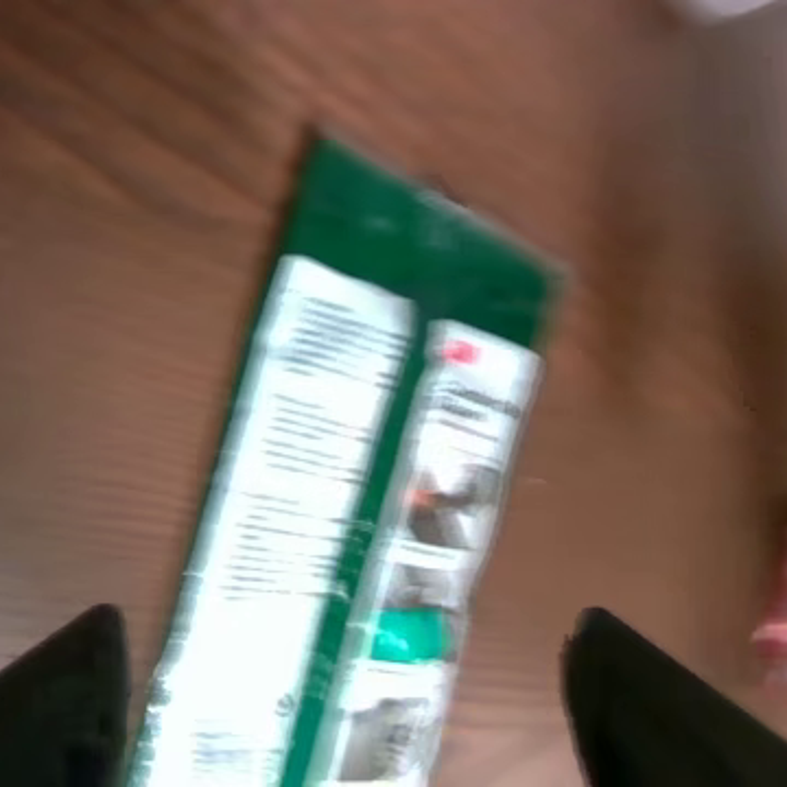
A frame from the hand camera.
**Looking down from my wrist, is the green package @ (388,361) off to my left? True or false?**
false

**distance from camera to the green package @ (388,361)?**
Depth: 10.4 inches.

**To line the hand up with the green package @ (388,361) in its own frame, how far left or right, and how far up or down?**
It's 0.7 inches right and 1.3 inches down.

